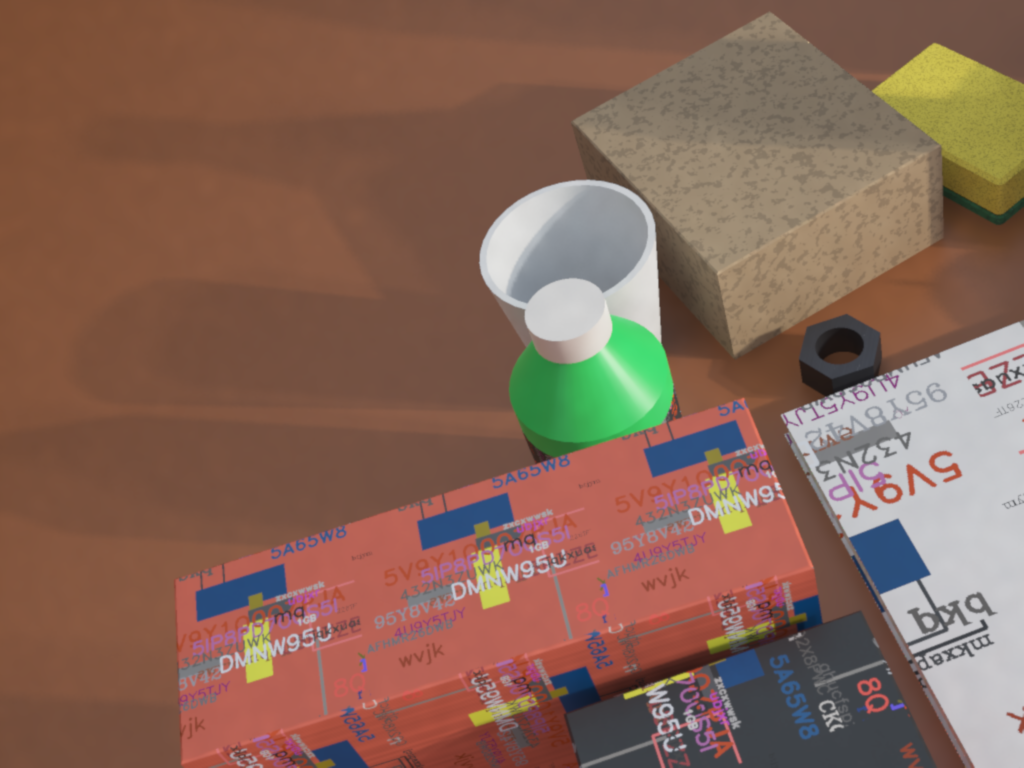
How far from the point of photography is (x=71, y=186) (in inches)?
33.62

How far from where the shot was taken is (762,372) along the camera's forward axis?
24.92 inches

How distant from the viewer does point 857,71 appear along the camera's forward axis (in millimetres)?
741

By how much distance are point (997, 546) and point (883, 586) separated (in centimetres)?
4.6

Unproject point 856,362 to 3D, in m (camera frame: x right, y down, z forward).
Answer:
(0.148, -0.009, 0.602)

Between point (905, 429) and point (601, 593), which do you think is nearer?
point (601, 593)

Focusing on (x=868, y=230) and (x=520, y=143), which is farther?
(x=520, y=143)

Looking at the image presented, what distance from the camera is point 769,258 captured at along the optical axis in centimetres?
60.6

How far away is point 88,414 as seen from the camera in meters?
0.726

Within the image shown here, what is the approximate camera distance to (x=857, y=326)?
61.4 cm

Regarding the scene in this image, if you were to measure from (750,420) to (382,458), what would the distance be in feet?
1.068

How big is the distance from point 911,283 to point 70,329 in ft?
1.465

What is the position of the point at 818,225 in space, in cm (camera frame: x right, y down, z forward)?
(13.3, -6.9, 60.7)

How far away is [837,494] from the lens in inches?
22.27

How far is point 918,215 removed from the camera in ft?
2.082

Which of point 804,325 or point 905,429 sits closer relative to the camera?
point 905,429

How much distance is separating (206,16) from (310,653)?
68.4 centimetres

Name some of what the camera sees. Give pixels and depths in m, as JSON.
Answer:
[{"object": "nut", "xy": [836, 341], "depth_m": 0.624}]
